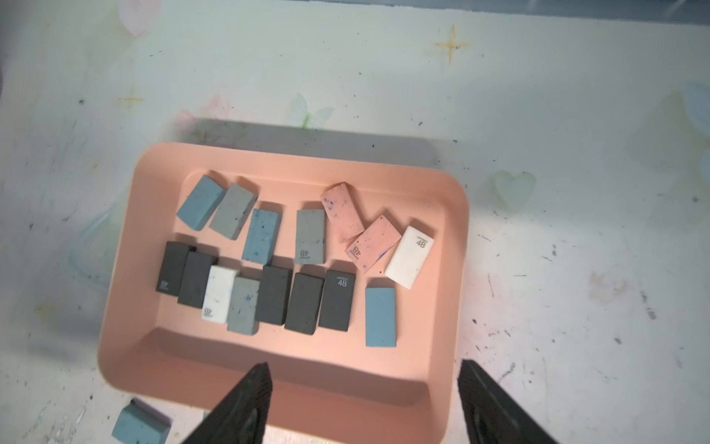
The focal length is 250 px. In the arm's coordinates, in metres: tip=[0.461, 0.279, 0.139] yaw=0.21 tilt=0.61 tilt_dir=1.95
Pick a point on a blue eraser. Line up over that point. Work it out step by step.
Blue eraser: at (381, 316)
Going straight down, the gripper lands at: (374, 314)
Gap right in the image ~ 0.005 m
Gap up in the image ~ -0.001 m
Image right, in the arm's axes = (cos(yaw), sin(yaw)) = (cos(0.21), sin(0.21)) = (0.978, 0.208)
Image up, in the arm's axes = (-sin(yaw), cos(yaw)) = (-0.208, 0.978)
Move = gap right * image right + gap up * image up = 0.005 * (0.978, 0.208) + (-0.001) * (-0.208, 0.978) = (0.005, 0.000) m
Target = tip + move = (0.461, 0.279) + (0.005, 0.000) = (0.466, 0.279) m
Length of the move = sqrt(0.005**2 + 0.000**2) = 0.005 m
Lined up before moving (within 0.02 m)? 0.005 < 0.02, so yes
